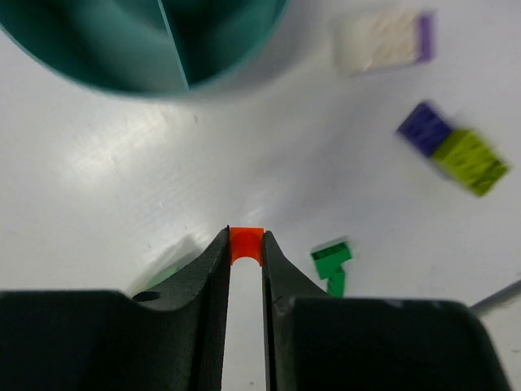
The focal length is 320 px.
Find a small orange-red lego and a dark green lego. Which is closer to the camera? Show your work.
Small orange-red lego: at (246, 244), depth ≈ 14.1 cm
Dark green lego: at (331, 262), depth ≈ 26.5 cm
Compare the depths: 14.1 < 26.5
Closer: small orange-red lego
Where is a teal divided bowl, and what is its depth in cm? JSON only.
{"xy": [220, 50], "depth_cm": 21.6}
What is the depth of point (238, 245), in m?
0.141
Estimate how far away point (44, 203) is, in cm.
25.0
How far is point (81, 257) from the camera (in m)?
0.264
